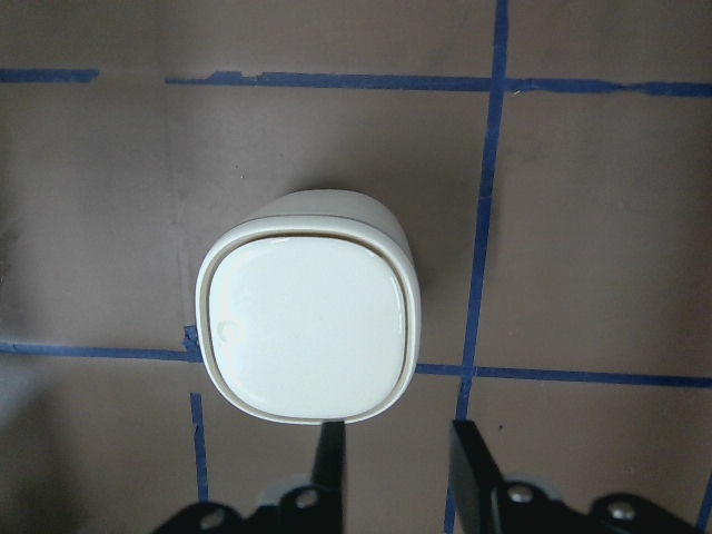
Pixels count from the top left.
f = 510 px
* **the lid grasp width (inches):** 4.5
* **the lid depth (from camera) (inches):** 11.6
